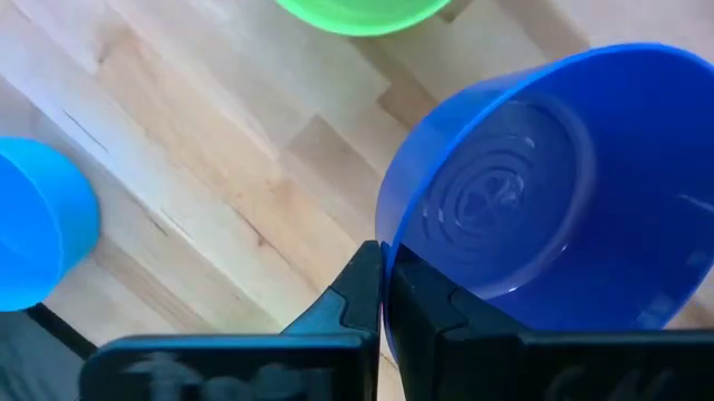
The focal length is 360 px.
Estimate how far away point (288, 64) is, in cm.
21.5
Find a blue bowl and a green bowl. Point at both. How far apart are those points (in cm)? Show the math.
Blue bowl: pixel (48, 199), depth ≈ 21.7 cm
Green bowl: pixel (387, 21), depth ≈ 17.6 cm
Difference across the image ≈ 21.9 cm
Depth difference = 21.7 - 17.6 = 4.1 cm
Distance = √(difference across the image² + depth difference²) = √(21.9² + 4.1²) = 22.3 cm
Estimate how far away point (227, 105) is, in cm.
22.8
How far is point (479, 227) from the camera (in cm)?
14.2
